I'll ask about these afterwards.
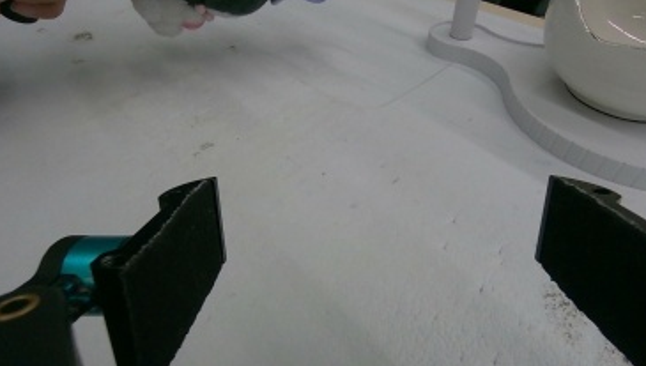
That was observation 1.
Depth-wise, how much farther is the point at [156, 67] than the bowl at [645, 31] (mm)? 68mm.
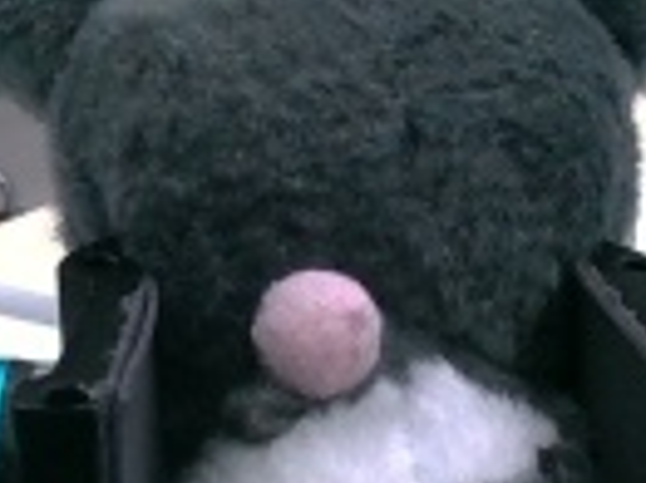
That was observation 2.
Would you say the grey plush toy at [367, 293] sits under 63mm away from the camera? No.
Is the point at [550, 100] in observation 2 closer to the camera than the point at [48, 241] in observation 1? Yes.
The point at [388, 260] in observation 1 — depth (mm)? 191mm.
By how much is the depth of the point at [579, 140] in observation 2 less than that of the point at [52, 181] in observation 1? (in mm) 150mm.
